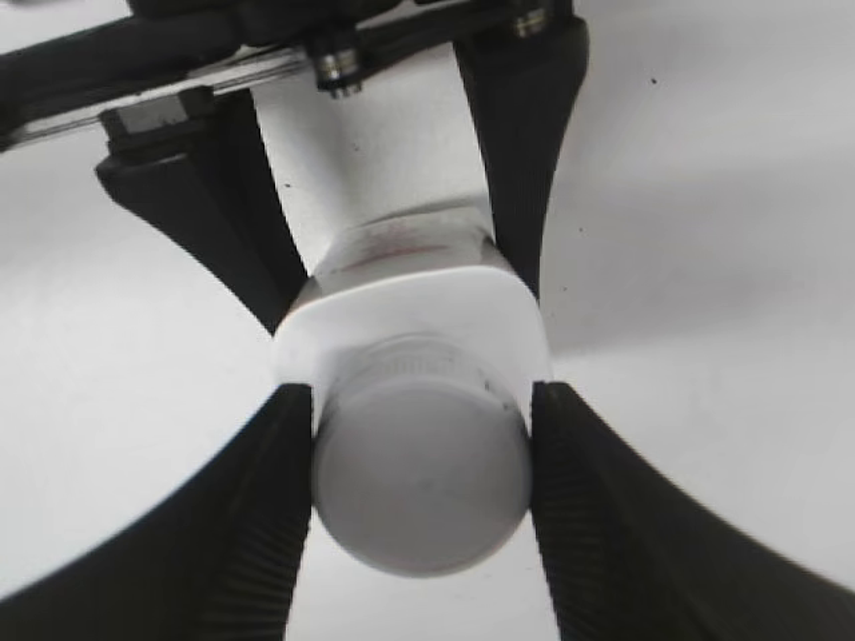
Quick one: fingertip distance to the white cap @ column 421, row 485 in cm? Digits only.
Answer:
1.3
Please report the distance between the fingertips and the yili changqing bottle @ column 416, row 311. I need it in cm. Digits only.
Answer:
2.4
